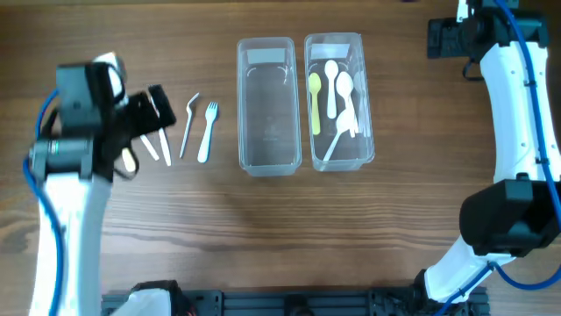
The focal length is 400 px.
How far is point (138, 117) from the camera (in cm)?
60.5
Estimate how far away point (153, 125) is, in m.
0.610
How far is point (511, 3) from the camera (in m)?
0.550
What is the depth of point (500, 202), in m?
0.442
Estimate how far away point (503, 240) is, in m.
0.485
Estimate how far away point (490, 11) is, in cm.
51.1
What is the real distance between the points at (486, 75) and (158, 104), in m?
0.471
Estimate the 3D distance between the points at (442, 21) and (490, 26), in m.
0.187
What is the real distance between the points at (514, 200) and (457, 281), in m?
0.222
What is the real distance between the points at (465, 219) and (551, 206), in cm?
9.6
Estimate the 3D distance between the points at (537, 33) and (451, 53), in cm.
19.9
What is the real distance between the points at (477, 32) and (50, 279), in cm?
57.2
